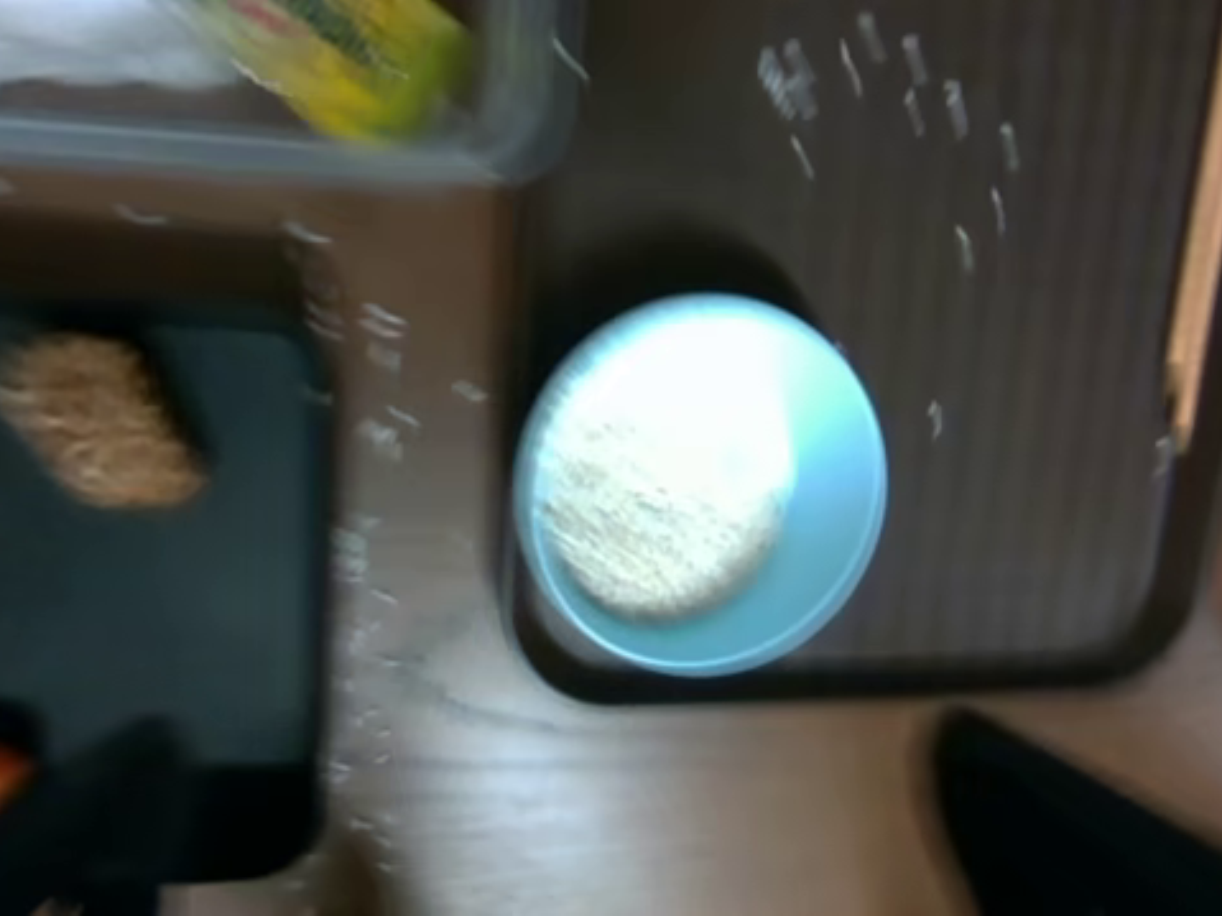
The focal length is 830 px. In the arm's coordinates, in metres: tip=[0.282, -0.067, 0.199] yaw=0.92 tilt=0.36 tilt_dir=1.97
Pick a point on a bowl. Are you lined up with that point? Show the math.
Bowl: at (789, 598)
Where the gripper would land: (448, 469)
Error right in the picture ≈ 0.116 m
Error up in the picture ≈ -0.041 m
Picture right, in the arm's axes = (cos(yaw), sin(yaw)) = (cos(0.92), sin(0.92)) = (0.606, 0.796)
Picture up, in the arm's axes = (-sin(yaw), cos(yaw)) = (-0.796, 0.606)
Move = error right * picture right + error up * picture up = 0.116 * (0.606, 0.796) + (-0.041) * (-0.796, 0.606) = (0.103, 0.067) m
Target = tip + move = (0.282, -0.067) + (0.103, 0.067) = (0.385, 0.000) m
Distance to move = sqrt(0.103^2 + 0.067^2) = 0.123 m
Lined up (within 0.02 m)? 0.123 >= 0.02, so no
